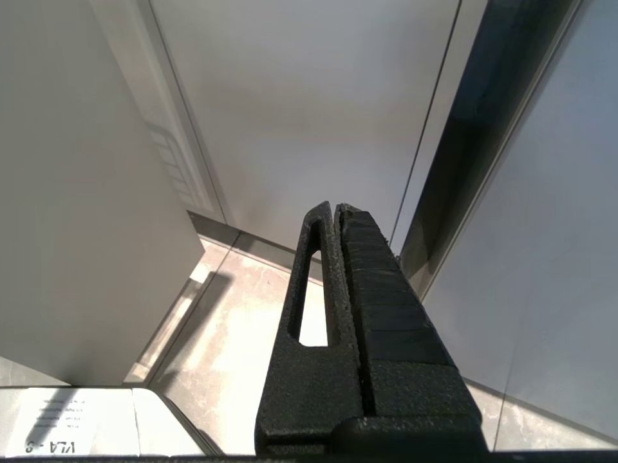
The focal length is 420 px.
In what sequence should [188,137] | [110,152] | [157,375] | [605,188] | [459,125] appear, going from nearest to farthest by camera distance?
[605,188], [459,125], [110,152], [188,137], [157,375]

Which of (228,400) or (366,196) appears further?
(228,400)

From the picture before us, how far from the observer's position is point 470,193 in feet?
1.212

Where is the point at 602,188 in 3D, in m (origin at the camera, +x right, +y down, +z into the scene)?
(0.203, -0.030, 0.287)

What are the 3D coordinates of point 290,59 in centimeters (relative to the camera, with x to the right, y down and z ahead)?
(-2.0, -17.6, 42.5)

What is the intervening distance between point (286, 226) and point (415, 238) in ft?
0.828

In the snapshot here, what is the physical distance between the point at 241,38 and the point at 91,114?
18.3cm

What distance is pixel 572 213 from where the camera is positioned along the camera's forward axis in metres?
0.318

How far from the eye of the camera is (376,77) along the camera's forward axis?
0.397 metres

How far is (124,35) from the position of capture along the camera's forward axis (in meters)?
0.503

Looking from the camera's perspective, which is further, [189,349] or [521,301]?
[189,349]

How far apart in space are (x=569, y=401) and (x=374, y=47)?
571 mm

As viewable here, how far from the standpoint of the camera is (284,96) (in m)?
0.471

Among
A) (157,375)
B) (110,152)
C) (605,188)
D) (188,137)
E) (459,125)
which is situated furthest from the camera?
(157,375)

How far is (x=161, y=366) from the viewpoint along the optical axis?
2.626ft

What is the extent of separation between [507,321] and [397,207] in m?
0.191

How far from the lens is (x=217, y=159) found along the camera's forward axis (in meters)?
0.649

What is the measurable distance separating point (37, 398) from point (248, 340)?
372 millimetres

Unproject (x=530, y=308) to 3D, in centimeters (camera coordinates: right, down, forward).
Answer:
(24.0, 8.4, 45.0)

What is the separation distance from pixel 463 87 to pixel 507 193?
10.4 cm

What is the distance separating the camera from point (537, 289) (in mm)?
417

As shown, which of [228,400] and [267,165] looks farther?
[228,400]

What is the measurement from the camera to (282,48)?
1.373ft
